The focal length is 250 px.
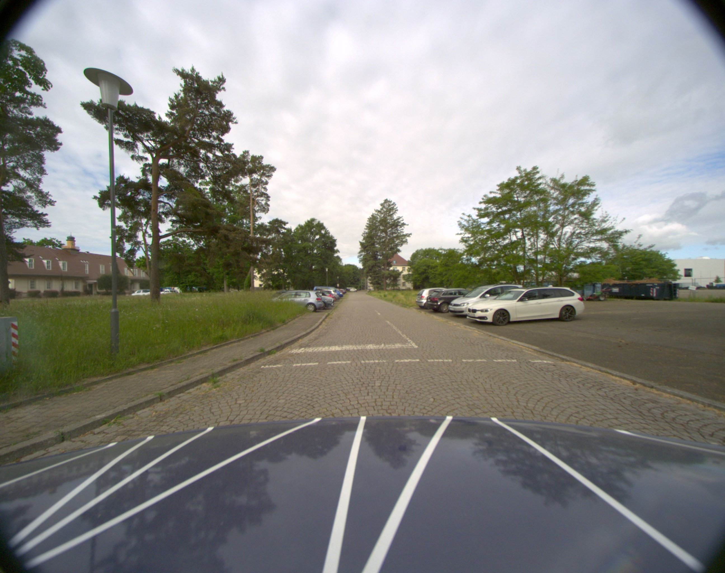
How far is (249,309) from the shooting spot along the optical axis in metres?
9.63

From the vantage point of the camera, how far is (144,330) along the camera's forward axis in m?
6.60

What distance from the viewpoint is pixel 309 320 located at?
42.7 ft

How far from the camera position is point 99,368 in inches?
172

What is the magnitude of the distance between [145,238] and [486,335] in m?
70.3

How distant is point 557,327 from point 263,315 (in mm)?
11437

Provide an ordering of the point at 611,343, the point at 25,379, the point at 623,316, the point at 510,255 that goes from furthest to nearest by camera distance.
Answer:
the point at 510,255
the point at 623,316
the point at 611,343
the point at 25,379

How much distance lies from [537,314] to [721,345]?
13.9 feet

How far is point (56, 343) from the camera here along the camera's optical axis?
5.11m

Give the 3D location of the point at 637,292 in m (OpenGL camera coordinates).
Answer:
(25.56, -0.32, -23.81)

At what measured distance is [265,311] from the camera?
35.5 ft

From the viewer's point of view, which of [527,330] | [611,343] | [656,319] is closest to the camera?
[611,343]

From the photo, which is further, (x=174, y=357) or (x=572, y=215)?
(x=572, y=215)

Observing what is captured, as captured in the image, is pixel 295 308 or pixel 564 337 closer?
pixel 564 337

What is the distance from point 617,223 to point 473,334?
64.0 ft

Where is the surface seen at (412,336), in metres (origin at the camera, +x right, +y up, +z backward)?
(1.65, -1.61, -8.65)

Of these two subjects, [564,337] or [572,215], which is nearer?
[564,337]

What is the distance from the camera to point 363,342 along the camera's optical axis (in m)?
7.97

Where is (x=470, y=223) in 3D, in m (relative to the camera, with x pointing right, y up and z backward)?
(9.21, 5.67, -22.04)

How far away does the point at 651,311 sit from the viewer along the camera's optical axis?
12761 millimetres

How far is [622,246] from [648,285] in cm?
1025

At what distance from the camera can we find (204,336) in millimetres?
6826

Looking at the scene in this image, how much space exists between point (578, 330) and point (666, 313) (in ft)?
23.1
